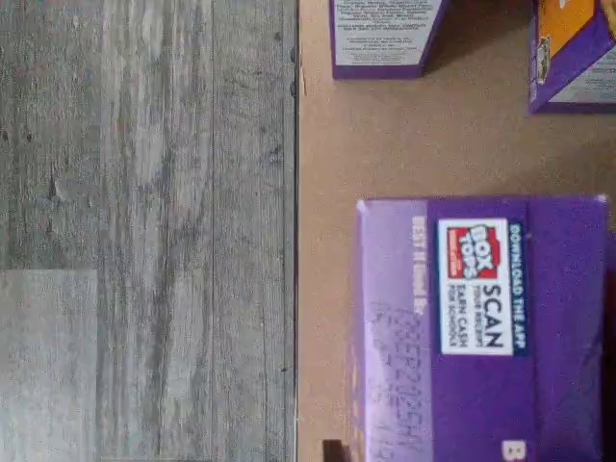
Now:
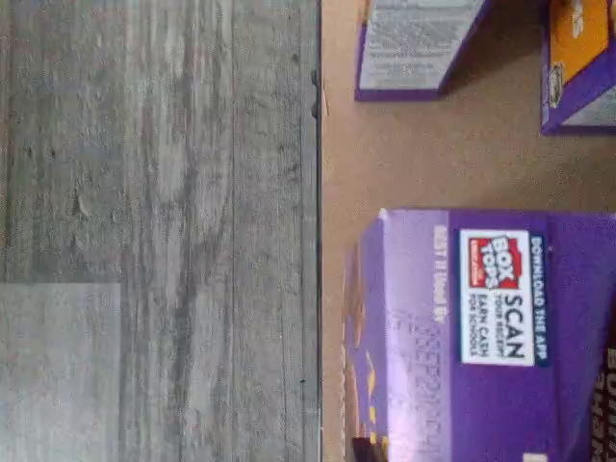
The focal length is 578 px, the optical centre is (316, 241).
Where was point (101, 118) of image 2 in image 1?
[77, 100]
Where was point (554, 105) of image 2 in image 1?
[542, 81]
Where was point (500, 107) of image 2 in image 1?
[484, 85]
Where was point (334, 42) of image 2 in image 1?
[312, 18]
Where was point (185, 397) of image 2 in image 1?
[163, 385]
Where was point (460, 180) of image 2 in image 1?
[443, 162]
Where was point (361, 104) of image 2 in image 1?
[339, 82]
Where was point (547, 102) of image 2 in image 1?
[534, 79]
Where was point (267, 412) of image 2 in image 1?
[247, 401]
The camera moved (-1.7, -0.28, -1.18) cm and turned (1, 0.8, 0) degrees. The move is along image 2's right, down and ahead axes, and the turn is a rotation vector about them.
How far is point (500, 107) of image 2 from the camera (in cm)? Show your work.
Same point in image 1: (484, 85)
Lens distortion: small
Corrected for the turn = (484, 85) rotated by (-1, -0.8, 0) degrees = (475, 96)
Disparity in x = 475 - 500 = -25 px
Pixels from centre = 475 - 316 = 159 px
Depth = (focal length * move right - pixels from centre * move ahead) / disparity = (578 * (-1.7) - 159 * (-1.18)) / (-25) = (-982.6 - (-187.62)) / (-25) = -794.98 / (-25) = 31.8 cm
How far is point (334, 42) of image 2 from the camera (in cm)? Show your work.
Same point in image 1: (312, 18)
Lens distortion: small
Corrected for the turn = (312, 18) rotated by (-1, -0.8, 0) degrees = (304, 29)
Disparity in x = 304 - 334 = -30 px
Pixels from centre = 304 - 316 = -12 px
Depth = (focal length * move right - pixels from centre * move ahead) / disparity = (578 * (-1.7) - (-12) * (-1.18)) / (-30) = (-982.6 - 14.16) / (-30) = -996.76 / (-30) = 33.2 cm
